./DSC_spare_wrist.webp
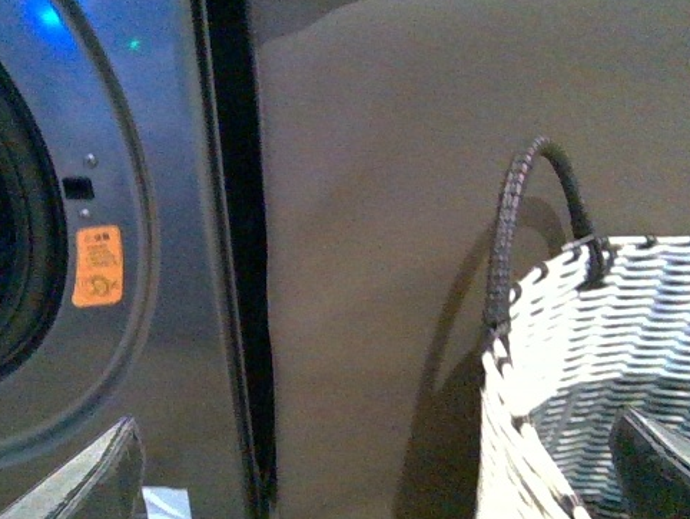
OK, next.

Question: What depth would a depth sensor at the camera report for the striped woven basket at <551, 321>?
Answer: 13.3 in.

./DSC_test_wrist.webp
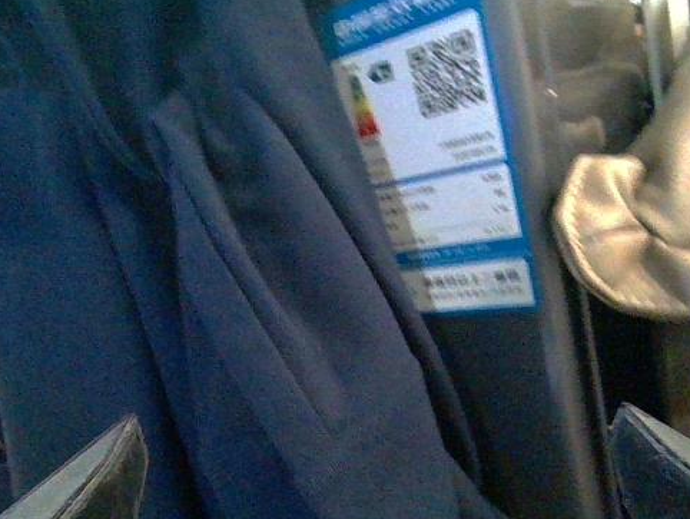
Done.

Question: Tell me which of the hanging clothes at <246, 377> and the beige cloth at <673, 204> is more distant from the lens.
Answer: The beige cloth.

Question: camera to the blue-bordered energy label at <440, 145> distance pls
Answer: 9.0 in.

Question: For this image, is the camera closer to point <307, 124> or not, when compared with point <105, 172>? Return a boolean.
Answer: True

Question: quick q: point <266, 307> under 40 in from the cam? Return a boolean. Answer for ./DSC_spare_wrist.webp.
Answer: True

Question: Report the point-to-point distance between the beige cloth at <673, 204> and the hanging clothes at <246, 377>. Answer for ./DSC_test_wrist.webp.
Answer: 6.3 in.

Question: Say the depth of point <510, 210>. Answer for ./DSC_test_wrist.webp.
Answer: 8.8 in.

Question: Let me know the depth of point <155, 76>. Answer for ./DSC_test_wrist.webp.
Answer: 7.5 in.

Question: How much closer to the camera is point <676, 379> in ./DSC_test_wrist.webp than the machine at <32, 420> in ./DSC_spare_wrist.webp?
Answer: 6.1 in.

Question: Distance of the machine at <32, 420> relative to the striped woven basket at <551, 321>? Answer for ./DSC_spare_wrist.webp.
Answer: 14.5 in.

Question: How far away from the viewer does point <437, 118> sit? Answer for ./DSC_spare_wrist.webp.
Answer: 11.4 in.

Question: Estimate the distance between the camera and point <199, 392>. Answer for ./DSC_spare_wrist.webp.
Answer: 14.4 in.

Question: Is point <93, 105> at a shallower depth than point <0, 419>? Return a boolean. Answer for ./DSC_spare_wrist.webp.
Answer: True

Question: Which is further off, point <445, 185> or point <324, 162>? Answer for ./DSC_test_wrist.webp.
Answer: Point <445, 185>.

